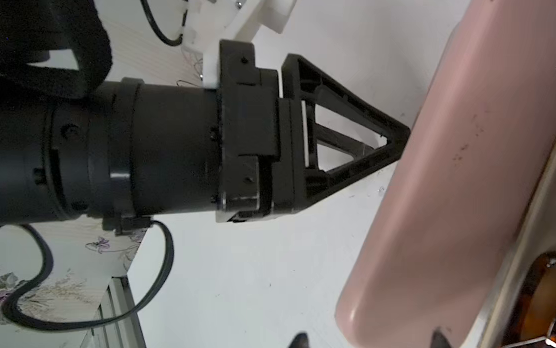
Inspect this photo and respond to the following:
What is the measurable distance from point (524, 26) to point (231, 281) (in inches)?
11.53

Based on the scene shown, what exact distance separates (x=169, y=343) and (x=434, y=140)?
36.3 cm

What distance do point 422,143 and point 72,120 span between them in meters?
0.13

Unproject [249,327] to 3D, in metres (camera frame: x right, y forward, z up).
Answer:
(-0.019, 0.294, -0.117)

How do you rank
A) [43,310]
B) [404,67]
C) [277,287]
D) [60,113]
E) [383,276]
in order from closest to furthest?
1. [383,276]
2. [60,113]
3. [404,67]
4. [277,287]
5. [43,310]

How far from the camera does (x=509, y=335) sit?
0.424ft

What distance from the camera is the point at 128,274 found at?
0.55 metres

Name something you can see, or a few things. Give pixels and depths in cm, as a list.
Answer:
- cream case (518, 256): 13.8 cm

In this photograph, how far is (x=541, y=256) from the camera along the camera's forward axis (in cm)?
12.8

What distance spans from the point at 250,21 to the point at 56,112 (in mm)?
97

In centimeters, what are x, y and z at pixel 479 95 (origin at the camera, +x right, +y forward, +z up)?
(7.6, 11.2, 2.8)

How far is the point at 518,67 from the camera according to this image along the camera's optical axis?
4.48 inches

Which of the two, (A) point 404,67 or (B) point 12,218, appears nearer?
(B) point 12,218

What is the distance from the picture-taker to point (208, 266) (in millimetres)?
364

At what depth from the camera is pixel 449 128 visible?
0.11 meters

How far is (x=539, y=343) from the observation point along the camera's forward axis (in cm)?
11.8

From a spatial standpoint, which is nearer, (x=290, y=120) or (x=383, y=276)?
(x=383, y=276)

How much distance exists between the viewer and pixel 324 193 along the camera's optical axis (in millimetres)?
162
